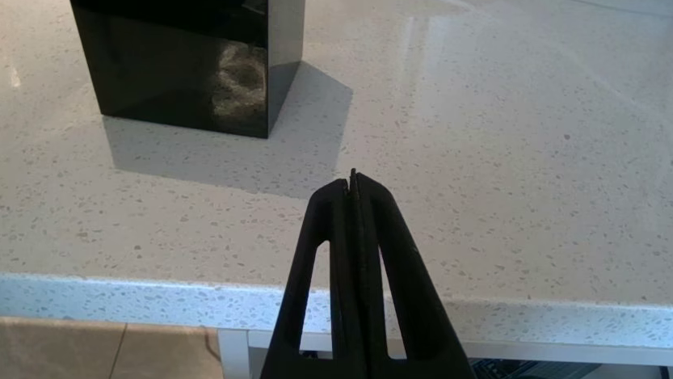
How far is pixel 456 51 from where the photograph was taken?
0.50 m

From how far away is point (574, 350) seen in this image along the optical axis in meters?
0.31

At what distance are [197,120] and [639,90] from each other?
38.1cm

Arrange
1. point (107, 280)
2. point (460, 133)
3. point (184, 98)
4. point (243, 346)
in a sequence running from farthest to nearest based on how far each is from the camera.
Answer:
1. point (460, 133)
2. point (184, 98)
3. point (243, 346)
4. point (107, 280)

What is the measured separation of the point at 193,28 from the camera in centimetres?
32.5

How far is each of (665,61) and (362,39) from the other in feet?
0.96

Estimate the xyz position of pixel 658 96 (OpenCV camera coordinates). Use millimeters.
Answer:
(279, -80, 471)

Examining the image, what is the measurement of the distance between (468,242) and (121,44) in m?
0.26

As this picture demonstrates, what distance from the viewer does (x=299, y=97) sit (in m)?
0.42

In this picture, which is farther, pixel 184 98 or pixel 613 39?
pixel 613 39

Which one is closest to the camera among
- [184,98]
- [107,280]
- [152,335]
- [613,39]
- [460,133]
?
[107,280]

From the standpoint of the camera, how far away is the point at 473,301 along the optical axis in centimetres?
28.8

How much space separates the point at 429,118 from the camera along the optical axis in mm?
412

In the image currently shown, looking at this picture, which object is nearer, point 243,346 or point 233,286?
point 233,286

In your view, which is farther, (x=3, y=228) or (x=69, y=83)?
(x=69, y=83)

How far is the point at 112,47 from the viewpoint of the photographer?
34.2cm

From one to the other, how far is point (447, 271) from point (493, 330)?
0.04 metres

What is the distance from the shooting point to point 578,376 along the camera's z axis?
3.582 feet

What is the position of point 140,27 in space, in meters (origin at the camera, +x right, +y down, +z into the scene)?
(-0.125, -0.103, 0.330)

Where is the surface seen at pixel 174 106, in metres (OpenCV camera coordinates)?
(-0.114, -0.058, 0.365)

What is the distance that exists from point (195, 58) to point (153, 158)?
7.3cm

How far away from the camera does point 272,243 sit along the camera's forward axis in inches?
11.86

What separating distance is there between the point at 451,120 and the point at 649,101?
0.616 ft
